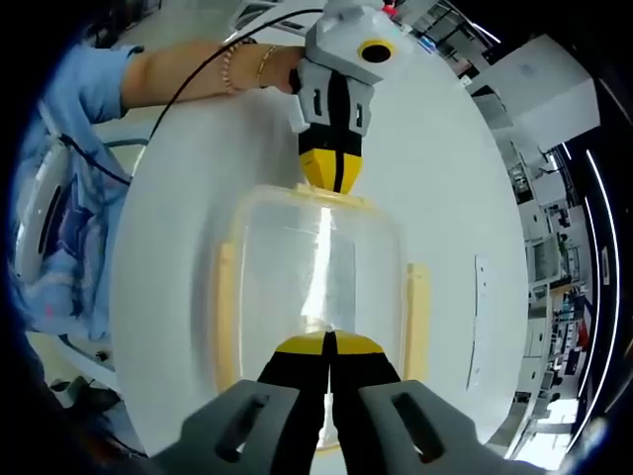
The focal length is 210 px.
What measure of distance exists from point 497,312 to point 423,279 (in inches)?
17.85

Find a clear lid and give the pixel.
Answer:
(316, 267)

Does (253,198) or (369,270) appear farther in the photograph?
(369,270)

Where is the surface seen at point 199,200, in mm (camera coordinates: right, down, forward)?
(-128, -40, 176)

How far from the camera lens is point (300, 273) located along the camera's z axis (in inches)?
8.06

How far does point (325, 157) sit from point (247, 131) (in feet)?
0.428

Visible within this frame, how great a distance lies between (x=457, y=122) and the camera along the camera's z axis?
52.4cm

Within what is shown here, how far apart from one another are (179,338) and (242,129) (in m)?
0.238

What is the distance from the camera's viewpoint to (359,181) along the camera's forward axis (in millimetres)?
262

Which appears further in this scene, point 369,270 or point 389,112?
point 389,112

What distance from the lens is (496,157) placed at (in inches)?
26.66

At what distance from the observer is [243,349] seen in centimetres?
16.4

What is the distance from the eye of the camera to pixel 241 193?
0.643 feet

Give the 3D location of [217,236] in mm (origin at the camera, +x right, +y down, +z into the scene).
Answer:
(-106, -5, 178)

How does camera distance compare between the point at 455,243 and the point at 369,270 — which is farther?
the point at 455,243

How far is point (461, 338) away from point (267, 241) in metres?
0.368

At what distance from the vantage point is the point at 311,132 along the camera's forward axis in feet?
0.471

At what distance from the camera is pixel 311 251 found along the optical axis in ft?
0.704
